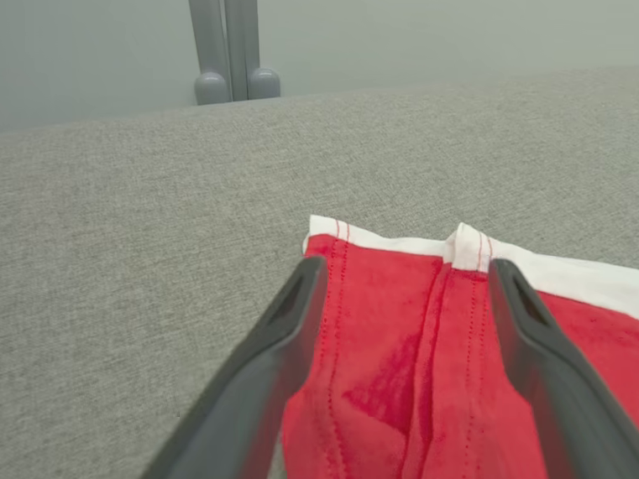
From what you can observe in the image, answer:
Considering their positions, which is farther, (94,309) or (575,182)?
(575,182)

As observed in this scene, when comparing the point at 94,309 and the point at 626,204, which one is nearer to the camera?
the point at 94,309

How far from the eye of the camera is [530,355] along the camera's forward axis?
73mm

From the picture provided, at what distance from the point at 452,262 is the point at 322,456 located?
0.088 m

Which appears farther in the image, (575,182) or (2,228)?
(575,182)

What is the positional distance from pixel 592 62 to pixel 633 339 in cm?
87.3

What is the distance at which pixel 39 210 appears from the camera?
200 mm

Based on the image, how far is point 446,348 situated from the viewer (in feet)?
0.479

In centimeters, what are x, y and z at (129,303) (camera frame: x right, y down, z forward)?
(-7.0, 2.4, 16.6)

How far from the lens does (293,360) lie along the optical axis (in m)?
0.081

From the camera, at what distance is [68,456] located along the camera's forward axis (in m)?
0.130

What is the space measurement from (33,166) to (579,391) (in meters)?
0.253

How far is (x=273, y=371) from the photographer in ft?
0.249

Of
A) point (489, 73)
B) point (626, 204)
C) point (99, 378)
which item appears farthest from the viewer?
point (489, 73)

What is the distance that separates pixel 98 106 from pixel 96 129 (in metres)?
0.326

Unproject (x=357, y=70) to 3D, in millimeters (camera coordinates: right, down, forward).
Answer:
(58, -254, 620)

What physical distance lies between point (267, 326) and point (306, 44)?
0.559 metres

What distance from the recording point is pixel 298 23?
21.39 inches

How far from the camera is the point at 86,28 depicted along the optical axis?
1.565 ft

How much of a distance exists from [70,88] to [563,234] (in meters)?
0.544

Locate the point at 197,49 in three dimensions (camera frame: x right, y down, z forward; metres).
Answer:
(-0.144, -0.230, 0.528)

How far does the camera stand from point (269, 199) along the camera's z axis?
210 mm

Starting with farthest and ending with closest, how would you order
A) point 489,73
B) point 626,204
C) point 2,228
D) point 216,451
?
point 489,73
point 626,204
point 2,228
point 216,451
